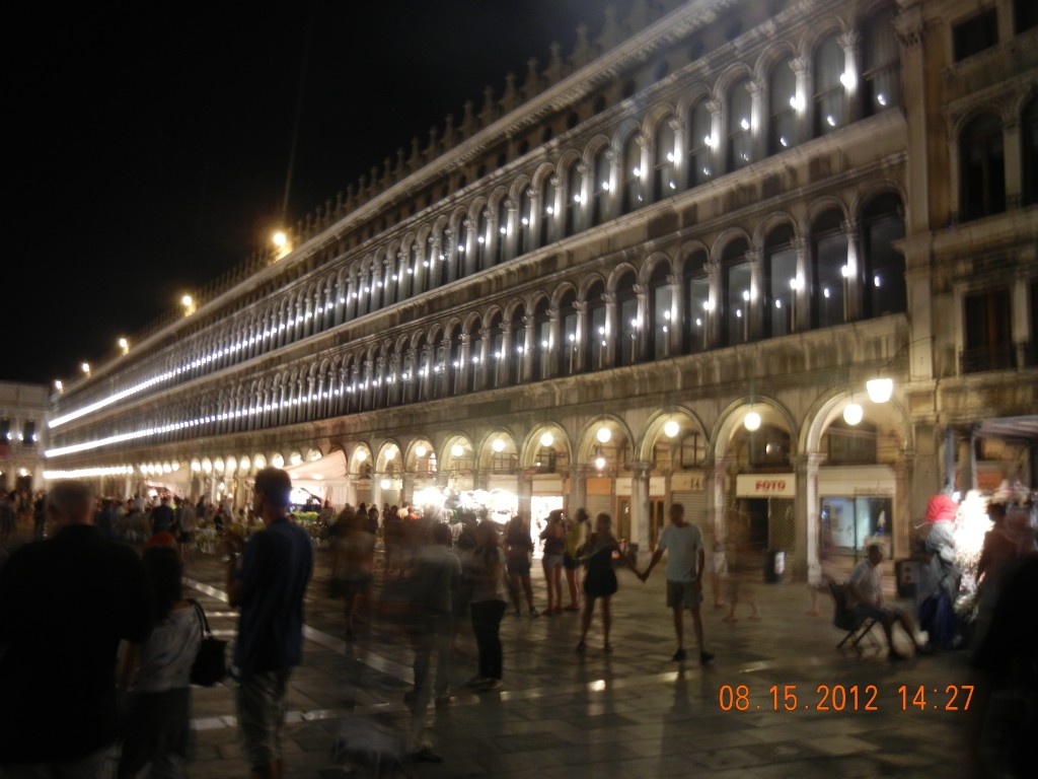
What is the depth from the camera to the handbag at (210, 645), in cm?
380.0
